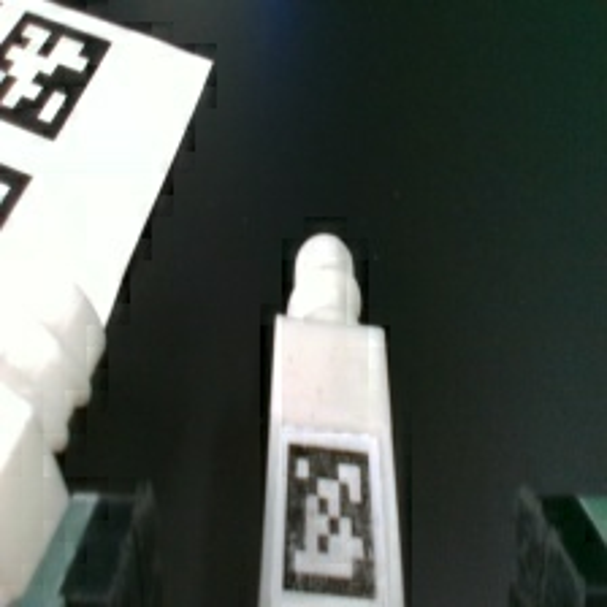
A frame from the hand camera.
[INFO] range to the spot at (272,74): 21.8 centimeters
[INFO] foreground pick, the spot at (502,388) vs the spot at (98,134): The spot at (502,388)
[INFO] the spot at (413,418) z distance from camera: 14.5 centimeters
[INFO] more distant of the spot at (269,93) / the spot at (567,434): The spot at (269,93)
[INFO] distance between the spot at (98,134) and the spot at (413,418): 14.8 centimeters
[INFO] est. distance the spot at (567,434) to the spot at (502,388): 2.2 centimeters
